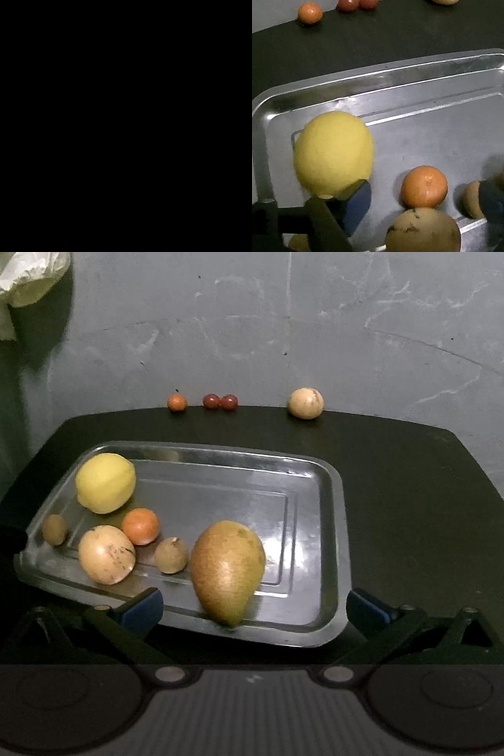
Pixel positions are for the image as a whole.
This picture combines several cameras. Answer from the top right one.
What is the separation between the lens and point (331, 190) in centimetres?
13.9

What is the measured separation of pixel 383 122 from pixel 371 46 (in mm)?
90

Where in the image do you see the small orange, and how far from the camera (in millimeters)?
[424,185], 161 millimeters

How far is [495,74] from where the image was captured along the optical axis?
0.251 m

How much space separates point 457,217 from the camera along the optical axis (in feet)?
0.577

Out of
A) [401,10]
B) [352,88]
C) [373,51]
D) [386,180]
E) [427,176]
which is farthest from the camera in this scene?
[401,10]

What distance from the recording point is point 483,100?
0.765ft

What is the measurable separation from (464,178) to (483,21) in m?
0.219

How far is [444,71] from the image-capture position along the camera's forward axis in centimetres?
23.7

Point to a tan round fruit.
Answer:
[422,233]

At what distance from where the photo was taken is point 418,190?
161 millimetres

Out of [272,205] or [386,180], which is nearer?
[272,205]

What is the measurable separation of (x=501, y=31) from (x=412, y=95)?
0.169 m

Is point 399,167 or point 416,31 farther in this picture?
point 416,31

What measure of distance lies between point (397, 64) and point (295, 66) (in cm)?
9.5

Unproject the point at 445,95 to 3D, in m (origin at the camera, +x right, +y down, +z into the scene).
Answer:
(0.059, -0.027, 0.231)

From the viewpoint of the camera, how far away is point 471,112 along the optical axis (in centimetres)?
22.5

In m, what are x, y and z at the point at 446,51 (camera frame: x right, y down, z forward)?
(0.069, -0.077, 0.266)

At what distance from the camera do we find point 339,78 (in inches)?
8.48
